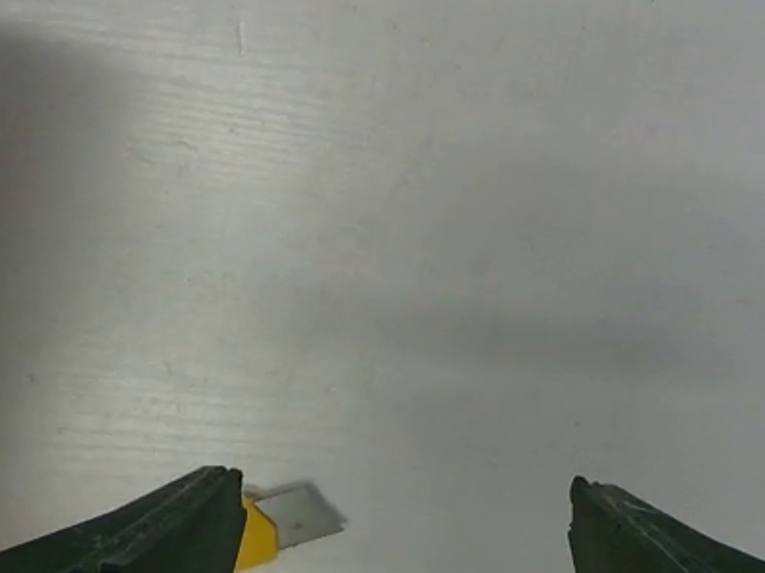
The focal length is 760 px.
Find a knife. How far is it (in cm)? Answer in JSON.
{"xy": [278, 524], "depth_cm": 23.8}
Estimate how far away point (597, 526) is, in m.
0.11
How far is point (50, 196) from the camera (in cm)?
22.1
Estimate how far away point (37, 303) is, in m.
0.22
